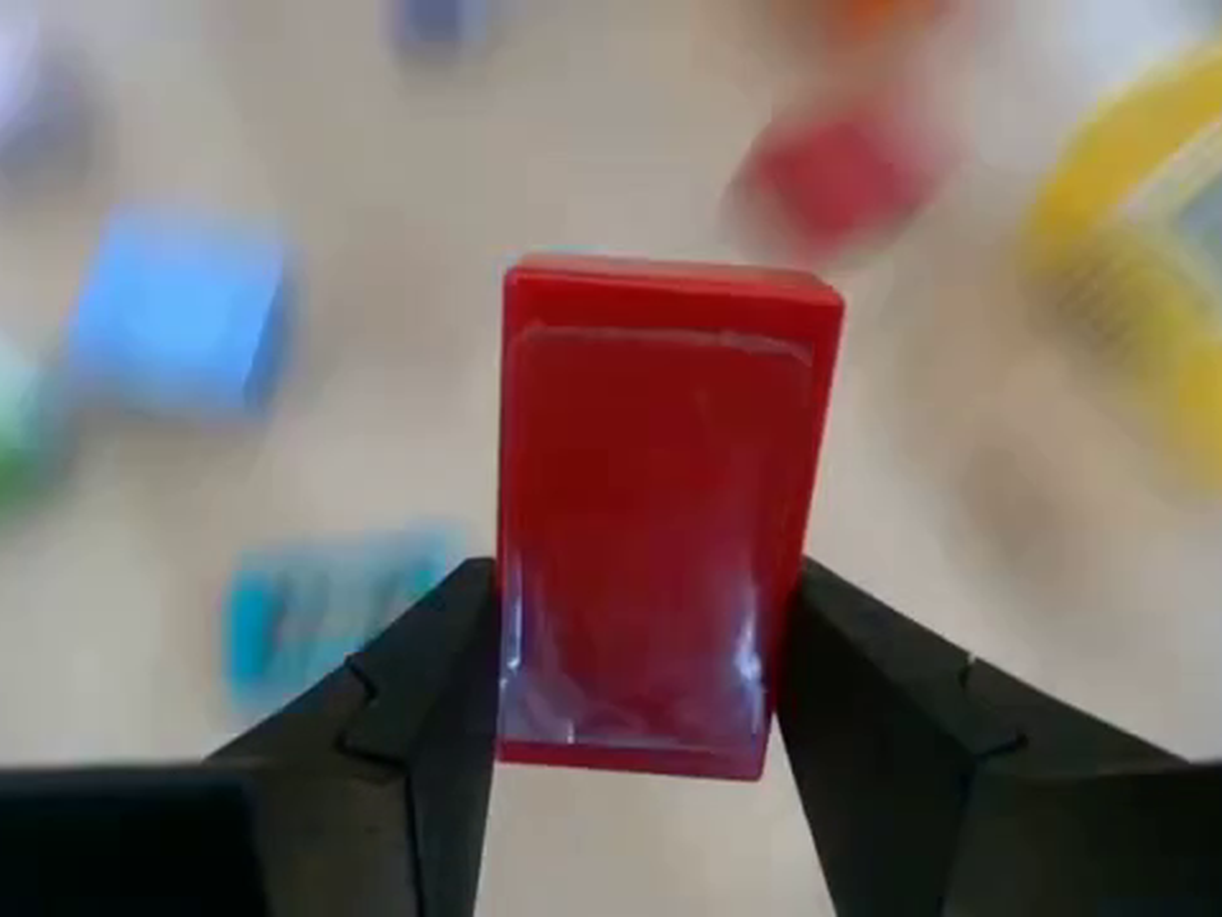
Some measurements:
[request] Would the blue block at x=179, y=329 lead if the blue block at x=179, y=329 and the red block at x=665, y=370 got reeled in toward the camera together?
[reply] no
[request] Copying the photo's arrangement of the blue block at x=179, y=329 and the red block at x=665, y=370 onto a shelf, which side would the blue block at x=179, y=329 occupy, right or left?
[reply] left
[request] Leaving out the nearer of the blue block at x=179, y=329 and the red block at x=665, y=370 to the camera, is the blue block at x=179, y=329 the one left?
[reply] yes
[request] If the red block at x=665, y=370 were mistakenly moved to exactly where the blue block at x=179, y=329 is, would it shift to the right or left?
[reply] left
